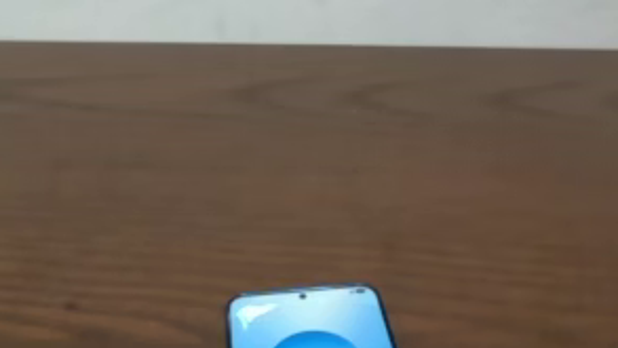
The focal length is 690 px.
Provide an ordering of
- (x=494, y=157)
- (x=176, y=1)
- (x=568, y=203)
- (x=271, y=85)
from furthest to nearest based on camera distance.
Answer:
(x=176, y=1)
(x=271, y=85)
(x=494, y=157)
(x=568, y=203)

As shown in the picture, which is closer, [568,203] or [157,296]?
[157,296]

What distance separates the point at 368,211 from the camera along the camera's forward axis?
411mm

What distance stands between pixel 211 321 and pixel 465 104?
0.29 metres

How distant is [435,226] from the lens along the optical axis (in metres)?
0.40

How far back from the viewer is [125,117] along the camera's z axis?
49.6cm

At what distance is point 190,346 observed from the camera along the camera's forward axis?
318mm

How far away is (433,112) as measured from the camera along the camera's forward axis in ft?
1.69

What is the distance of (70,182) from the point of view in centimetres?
42.6

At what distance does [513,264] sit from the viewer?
1.229 feet

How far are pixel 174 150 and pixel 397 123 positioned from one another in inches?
6.38

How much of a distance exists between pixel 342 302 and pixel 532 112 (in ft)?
0.86

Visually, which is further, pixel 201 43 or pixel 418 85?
pixel 201 43

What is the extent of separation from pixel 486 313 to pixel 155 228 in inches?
7.29

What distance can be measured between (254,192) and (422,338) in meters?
0.14

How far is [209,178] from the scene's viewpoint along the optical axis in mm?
433

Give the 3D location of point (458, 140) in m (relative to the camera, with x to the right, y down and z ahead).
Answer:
(0.104, -0.024, 0.483)

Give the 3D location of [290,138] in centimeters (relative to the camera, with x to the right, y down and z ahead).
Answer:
(-1.4, -2.5, 47.9)

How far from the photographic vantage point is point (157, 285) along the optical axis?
35.1 centimetres

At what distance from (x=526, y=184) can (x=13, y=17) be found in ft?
1.49

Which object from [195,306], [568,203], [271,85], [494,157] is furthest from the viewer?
[271,85]

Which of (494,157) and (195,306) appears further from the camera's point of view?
(494,157)

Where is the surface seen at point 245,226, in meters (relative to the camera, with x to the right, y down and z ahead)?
(-0.037, 0.030, 0.395)
